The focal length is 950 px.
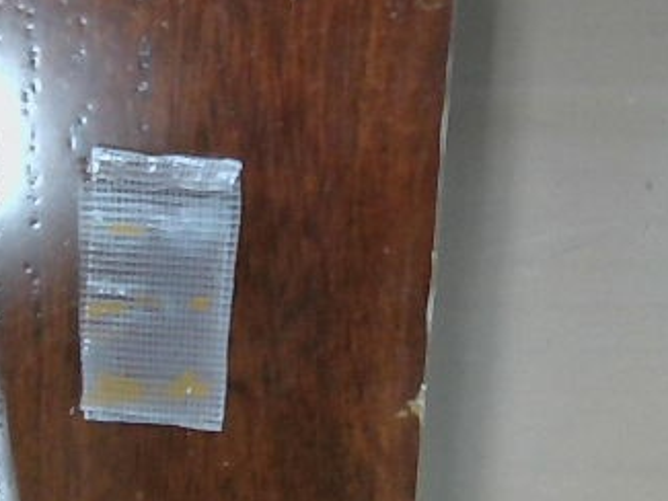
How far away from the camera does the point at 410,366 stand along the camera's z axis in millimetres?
209

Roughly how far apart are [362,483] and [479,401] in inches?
9.00

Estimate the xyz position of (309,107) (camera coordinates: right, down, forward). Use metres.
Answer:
(-0.005, -0.029, 0.191)

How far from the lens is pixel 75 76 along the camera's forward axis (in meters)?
0.185

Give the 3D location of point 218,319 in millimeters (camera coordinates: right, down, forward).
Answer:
(-24, 15, 201)

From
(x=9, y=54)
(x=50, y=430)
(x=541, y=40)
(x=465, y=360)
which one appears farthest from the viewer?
(x=465, y=360)

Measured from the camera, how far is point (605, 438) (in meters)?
0.449

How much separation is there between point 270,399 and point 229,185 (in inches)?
1.92

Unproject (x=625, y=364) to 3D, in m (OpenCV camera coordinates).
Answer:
(0.128, 0.050, 0.439)

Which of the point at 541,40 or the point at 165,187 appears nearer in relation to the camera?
the point at 165,187

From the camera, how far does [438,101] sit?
0.635 ft

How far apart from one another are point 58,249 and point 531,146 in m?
0.257

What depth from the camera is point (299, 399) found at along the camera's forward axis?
0.685 ft

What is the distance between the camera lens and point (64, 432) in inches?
8.10

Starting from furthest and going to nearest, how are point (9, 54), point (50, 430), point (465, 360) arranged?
1. point (465, 360)
2. point (50, 430)
3. point (9, 54)

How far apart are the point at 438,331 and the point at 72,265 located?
253 mm

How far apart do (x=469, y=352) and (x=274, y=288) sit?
24.2 centimetres

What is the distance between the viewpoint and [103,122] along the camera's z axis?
188mm

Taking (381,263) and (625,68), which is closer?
(381,263)

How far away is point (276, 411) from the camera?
0.686ft

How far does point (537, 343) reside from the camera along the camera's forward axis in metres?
0.432

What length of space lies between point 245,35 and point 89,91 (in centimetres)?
3.3

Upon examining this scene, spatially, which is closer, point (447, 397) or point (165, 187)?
point (165, 187)
